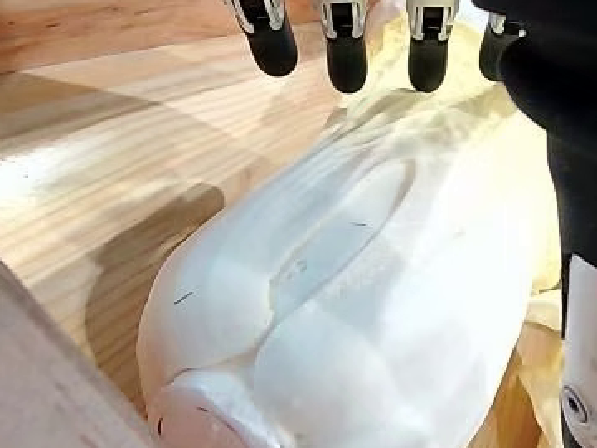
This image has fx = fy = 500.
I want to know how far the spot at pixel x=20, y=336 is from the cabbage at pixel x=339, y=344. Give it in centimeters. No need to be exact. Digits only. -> 5
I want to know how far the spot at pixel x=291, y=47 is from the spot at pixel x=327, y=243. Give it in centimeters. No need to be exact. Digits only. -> 9
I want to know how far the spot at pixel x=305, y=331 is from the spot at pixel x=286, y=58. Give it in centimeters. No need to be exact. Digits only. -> 11
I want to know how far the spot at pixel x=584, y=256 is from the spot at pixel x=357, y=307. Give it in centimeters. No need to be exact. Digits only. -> 5
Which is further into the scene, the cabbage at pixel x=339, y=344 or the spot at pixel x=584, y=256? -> cabbage at pixel x=339, y=344
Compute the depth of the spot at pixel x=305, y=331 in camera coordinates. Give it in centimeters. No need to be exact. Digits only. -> 10
